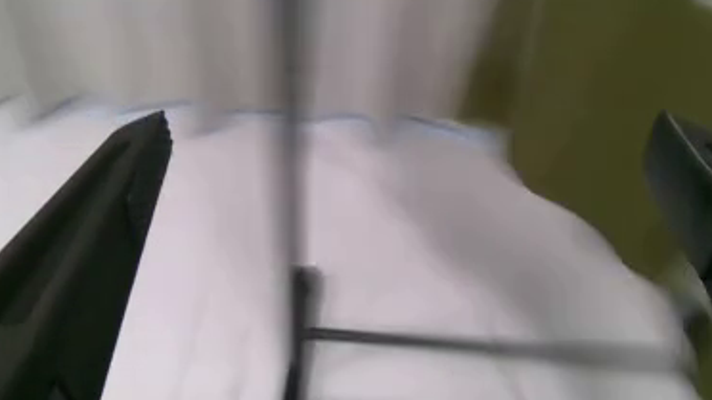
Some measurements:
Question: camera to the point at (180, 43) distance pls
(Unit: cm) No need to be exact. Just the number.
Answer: 130

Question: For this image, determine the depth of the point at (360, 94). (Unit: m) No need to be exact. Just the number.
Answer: 1.44

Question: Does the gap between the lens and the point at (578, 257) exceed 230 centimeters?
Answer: no

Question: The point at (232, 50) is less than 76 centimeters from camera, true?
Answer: no

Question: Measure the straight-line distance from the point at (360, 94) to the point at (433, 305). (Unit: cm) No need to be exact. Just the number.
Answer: 53

